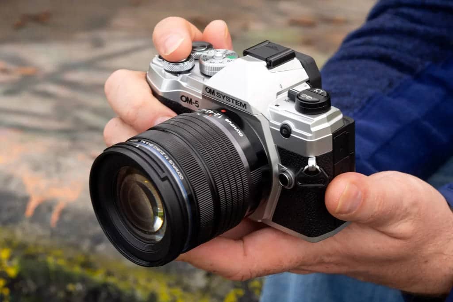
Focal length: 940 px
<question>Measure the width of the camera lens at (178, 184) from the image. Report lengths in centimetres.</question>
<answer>6.3 centimetres.</answer>
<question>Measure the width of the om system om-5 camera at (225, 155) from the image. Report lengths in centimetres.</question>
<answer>13.3 centimetres.</answer>
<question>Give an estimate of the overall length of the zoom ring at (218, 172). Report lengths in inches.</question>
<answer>2.4 inches.</answer>
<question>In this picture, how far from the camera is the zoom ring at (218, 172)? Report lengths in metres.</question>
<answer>0.471 metres.</answer>
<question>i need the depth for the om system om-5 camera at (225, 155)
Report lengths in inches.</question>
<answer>18.9 inches.</answer>
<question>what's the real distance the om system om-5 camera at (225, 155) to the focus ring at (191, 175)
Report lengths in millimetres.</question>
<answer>28 millimetres.</answer>
